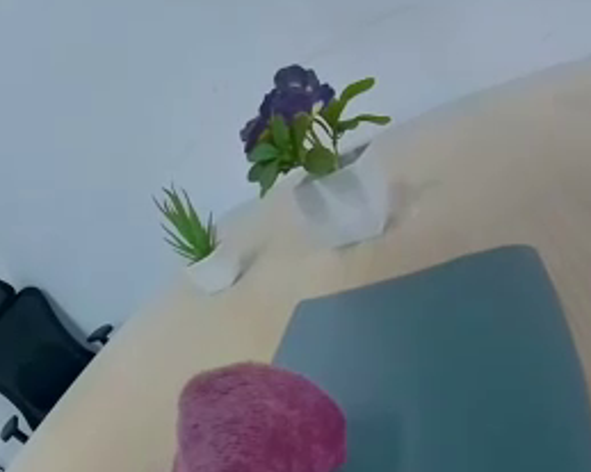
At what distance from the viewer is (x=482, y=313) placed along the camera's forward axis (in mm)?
154

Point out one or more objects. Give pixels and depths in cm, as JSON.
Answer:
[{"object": "notebook", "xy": [466, 404], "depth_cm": 11.4}, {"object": "cloth", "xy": [252, 452], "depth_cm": 8.2}]

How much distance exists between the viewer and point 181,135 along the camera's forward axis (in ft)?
3.273

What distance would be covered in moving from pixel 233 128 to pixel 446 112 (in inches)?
20.56

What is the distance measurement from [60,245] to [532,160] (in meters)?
1.581

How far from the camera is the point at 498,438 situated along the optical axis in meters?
0.096

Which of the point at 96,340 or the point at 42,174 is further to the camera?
the point at 96,340

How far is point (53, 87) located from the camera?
3.302 feet

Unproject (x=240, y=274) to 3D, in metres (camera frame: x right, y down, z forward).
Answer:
(-0.067, 0.046, 0.426)

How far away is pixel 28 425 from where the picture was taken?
3.793 ft

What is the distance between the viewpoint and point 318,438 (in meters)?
0.097

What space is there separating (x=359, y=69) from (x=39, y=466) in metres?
0.942

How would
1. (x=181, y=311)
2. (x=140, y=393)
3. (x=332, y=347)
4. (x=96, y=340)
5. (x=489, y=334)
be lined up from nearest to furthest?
(x=489, y=334), (x=332, y=347), (x=140, y=393), (x=181, y=311), (x=96, y=340)

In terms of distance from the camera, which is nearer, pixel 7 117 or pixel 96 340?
pixel 7 117

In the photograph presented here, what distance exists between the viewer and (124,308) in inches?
54.84

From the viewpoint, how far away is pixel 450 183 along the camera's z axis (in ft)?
1.160

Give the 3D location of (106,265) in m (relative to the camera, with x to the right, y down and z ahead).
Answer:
(-0.772, 0.084, 1.304)

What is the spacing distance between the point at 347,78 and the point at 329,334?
77.5 cm
